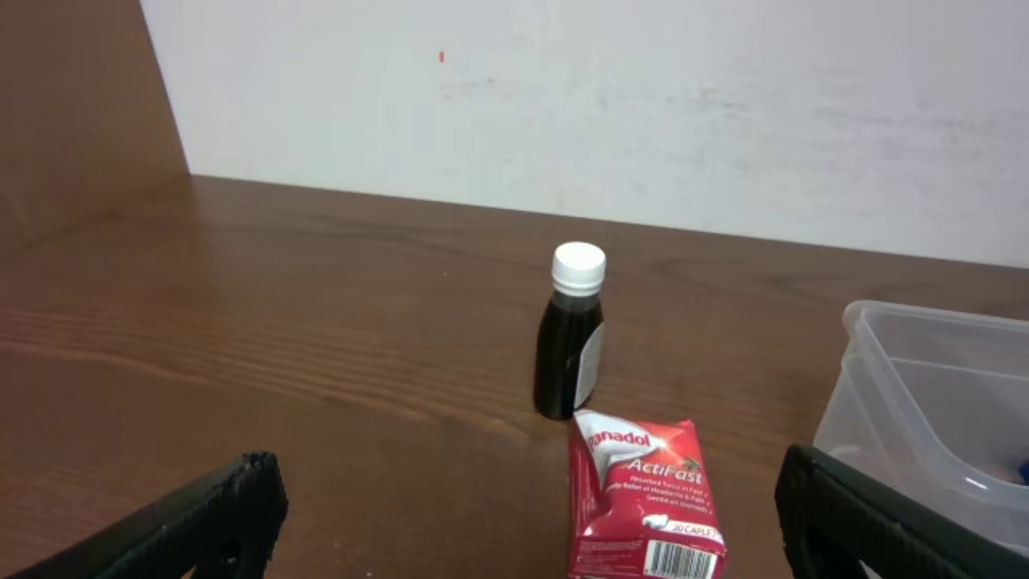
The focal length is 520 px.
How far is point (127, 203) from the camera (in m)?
0.610
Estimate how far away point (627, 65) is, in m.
0.528
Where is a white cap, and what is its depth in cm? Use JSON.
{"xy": [581, 259], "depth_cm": 29.4}
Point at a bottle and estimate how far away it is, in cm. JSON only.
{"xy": [569, 340], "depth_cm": 31.1}
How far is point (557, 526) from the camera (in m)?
0.274
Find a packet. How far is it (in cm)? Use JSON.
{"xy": [645, 521], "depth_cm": 23.7}
